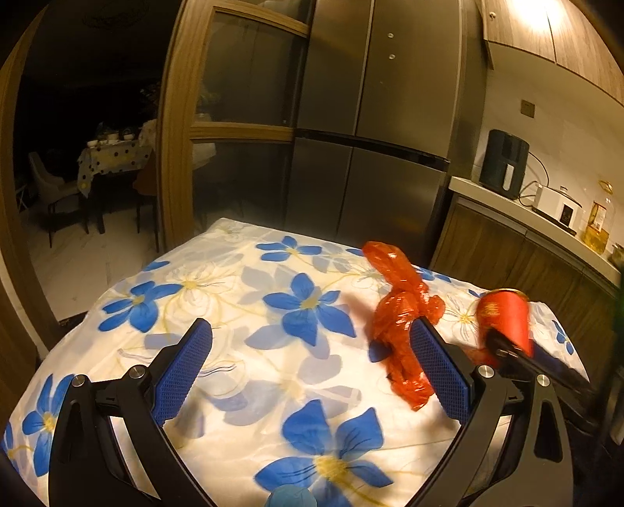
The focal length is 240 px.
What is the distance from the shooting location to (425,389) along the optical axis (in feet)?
0.542

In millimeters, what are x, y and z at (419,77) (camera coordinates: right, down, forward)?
(360, -587, 572)

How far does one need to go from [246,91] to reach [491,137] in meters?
1.156

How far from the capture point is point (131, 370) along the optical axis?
0.198ft

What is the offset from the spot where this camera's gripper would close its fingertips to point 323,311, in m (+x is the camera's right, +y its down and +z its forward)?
(0.014, 0.026, 0.123)

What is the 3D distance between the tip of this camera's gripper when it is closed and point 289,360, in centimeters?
8.1

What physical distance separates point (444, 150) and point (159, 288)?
2.599 feet

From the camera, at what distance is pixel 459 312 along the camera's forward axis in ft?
0.926

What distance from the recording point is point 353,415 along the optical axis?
150mm

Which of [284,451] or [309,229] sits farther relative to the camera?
[309,229]

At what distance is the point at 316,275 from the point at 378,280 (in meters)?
0.090

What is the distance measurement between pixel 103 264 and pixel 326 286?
5.392ft

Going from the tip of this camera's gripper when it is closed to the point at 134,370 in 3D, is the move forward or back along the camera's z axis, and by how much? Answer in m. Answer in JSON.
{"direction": "back", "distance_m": 0.070}

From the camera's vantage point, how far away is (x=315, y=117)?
36.46 inches

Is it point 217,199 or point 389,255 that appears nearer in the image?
point 389,255

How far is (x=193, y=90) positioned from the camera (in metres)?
0.663

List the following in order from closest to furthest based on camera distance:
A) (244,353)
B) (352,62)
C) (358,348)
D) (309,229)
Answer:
(244,353), (358,348), (352,62), (309,229)

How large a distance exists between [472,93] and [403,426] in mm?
1095

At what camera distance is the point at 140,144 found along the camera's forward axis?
98.8 cm

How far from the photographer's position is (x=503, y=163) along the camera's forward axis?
2.467 ft

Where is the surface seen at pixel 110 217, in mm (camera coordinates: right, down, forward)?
(-1988, -371, 1755)

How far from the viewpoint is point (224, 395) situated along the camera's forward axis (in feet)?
0.479

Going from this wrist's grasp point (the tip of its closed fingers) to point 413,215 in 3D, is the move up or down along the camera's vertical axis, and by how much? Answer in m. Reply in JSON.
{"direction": "up", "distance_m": 0.168}

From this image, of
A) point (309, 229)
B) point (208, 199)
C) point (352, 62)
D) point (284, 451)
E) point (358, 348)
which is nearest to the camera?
point (284, 451)

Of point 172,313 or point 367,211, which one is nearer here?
point 172,313

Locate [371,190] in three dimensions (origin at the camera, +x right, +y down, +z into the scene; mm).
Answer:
(222, -240, 846)

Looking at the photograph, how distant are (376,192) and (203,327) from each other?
82.8 cm
